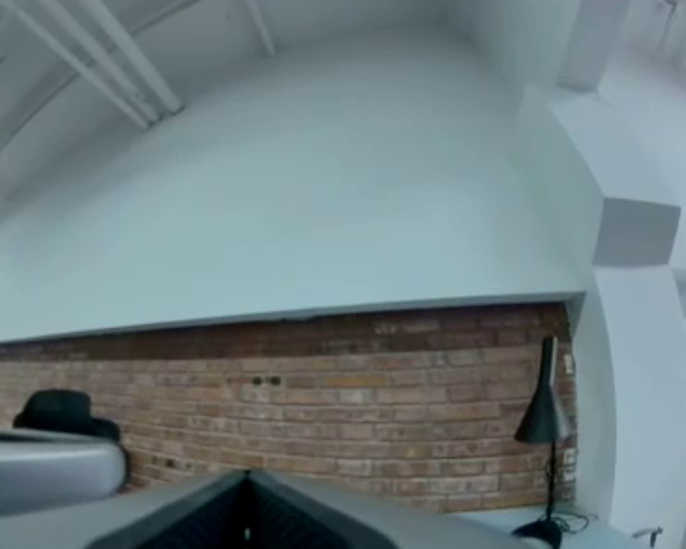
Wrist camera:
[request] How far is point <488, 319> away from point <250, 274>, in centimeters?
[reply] 81.0 centimeters
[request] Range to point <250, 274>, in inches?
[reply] 36.4 inches
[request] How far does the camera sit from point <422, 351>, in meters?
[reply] 0.911 meters
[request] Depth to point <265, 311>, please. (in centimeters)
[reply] 86.6 centimeters
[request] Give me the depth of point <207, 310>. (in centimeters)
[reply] 88.3 centimeters
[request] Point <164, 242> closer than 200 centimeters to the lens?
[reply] Yes
